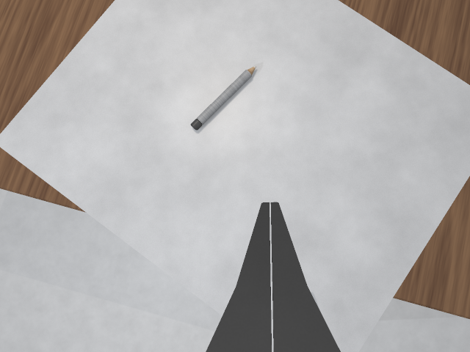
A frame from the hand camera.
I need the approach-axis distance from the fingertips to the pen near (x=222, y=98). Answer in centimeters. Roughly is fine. About 16 centimeters along the axis.
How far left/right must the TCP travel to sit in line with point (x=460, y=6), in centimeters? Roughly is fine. Should be 21 centimeters to the right.
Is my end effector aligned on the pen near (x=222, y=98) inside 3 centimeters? no
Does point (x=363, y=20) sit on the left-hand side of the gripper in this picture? no
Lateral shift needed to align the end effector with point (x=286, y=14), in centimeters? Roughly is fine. Around 2 centimeters to the right.
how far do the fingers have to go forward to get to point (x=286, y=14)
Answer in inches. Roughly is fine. About 9 inches.
